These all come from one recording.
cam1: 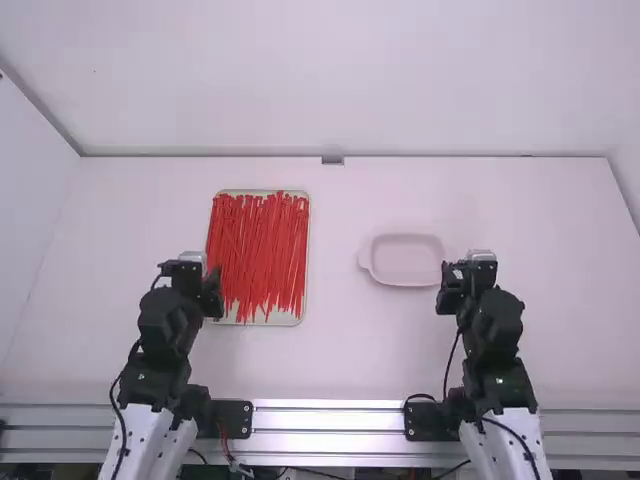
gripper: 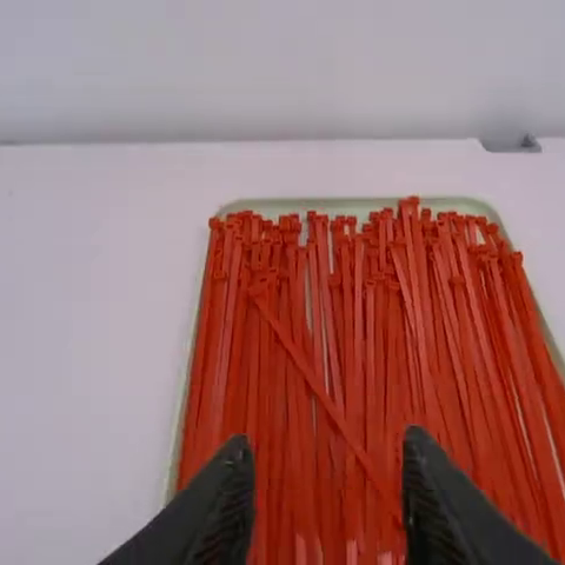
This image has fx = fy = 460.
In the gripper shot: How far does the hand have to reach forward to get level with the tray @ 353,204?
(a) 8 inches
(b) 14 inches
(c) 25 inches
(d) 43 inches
b
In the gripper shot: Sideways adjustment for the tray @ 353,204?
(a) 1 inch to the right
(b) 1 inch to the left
a
